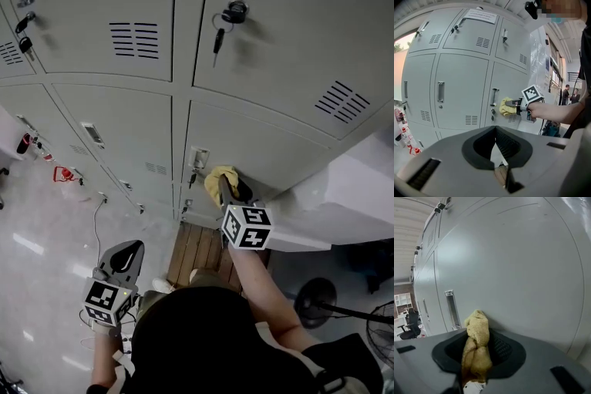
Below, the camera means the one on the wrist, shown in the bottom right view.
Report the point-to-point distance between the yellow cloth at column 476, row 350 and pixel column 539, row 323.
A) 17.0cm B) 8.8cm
B
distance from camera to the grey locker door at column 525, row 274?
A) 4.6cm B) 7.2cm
B
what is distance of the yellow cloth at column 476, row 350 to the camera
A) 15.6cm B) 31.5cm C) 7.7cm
C
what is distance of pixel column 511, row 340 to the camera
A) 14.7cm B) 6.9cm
B
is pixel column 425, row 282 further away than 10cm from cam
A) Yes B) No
A
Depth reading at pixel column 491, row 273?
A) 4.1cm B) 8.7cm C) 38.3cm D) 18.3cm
B
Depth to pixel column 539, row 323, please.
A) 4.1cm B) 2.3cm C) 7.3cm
C
